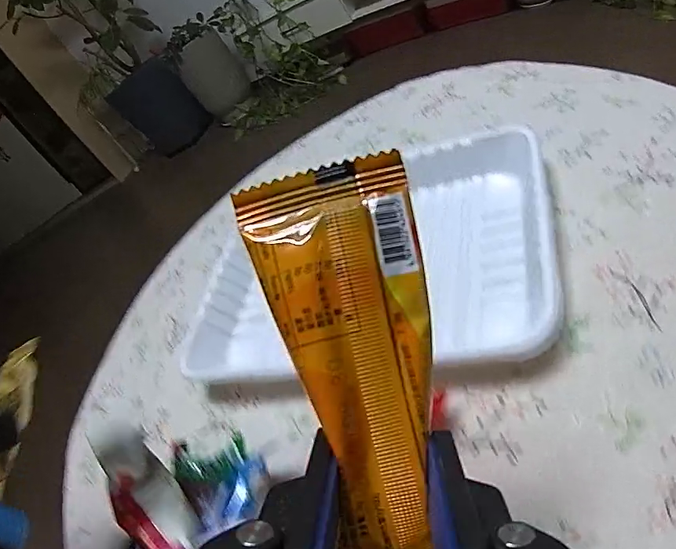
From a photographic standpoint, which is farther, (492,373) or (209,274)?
(209,274)

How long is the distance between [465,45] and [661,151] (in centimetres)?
160.6

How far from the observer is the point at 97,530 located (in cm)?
33.2

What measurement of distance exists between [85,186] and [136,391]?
3.24 metres

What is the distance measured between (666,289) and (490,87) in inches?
11.86

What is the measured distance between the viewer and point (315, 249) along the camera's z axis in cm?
11.2

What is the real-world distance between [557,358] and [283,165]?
16.33 inches

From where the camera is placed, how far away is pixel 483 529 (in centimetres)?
7.9

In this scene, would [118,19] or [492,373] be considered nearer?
[492,373]

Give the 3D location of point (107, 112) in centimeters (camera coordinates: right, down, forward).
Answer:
(-145.4, -104.1, 267.3)

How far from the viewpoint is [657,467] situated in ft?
0.56

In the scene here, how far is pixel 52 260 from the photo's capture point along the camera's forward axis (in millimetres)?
2880

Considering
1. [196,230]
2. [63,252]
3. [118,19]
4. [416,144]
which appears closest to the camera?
[416,144]

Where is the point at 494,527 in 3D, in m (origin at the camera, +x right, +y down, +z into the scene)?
(0.029, 0.048, 0.079)

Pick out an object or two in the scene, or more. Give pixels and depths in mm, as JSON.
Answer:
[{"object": "orange snack packet", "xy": [357, 358], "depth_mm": 110}]

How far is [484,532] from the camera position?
0.257 feet

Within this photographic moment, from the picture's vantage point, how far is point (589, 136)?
335 millimetres

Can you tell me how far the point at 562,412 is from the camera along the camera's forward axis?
0.709 feet
